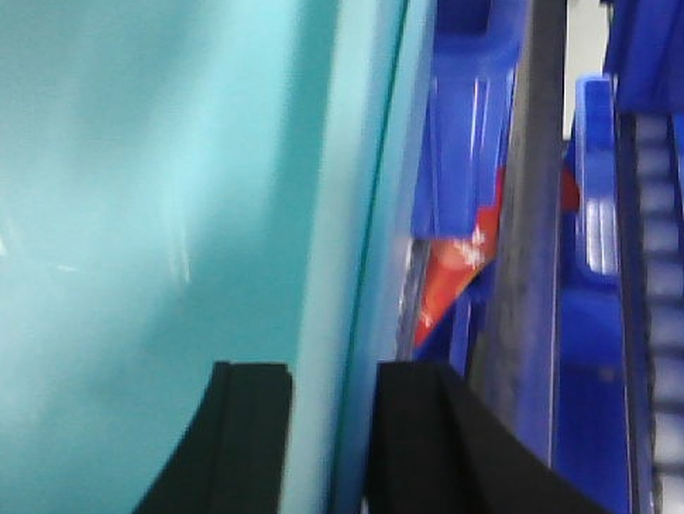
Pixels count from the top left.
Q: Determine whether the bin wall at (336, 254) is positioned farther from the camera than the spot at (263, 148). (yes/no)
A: No.
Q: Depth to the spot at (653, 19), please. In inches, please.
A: Roughly 19 in from the viewpoint.
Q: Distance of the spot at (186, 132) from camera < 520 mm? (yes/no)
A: Yes.
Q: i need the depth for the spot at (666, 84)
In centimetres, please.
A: Estimated at 53 cm.
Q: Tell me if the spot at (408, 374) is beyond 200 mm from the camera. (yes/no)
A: No.
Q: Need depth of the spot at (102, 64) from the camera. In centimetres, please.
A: Somewhere near 22 cm.
